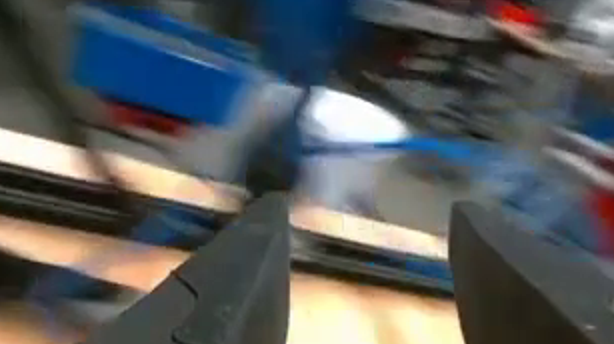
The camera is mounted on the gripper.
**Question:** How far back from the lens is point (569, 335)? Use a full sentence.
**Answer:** From where the picture was taken, point (569, 335) is about 2.7 inches away.

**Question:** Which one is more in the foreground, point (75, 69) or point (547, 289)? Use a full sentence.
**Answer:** Of point (75, 69) and point (547, 289), the camera is closer to point (547, 289).

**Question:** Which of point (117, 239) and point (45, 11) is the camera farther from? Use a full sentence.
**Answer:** Comparing point (45, 11) and point (117, 239), the more distant object is point (45, 11).

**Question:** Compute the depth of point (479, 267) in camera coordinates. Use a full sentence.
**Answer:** From the viewpoint of this photo, point (479, 267) is 3.6 inches away.

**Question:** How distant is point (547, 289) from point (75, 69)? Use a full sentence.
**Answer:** The vector from point (75, 69) to point (547, 289) has a length of 82.2 inches.

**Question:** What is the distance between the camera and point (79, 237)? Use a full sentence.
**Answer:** The camera's distance to point (79, 237) comes out to 27.1 inches.

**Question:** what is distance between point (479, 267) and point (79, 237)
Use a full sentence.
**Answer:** The estimated distance from point (79, 237) to point (479, 267) is 25.7 inches.

